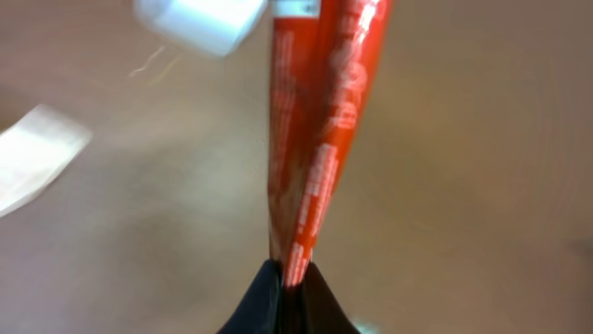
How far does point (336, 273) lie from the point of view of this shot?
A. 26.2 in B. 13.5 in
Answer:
B.
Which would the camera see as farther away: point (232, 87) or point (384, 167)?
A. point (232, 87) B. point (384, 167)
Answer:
B.
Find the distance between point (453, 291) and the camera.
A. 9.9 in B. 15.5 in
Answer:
B.
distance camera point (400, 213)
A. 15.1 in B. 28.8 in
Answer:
A.
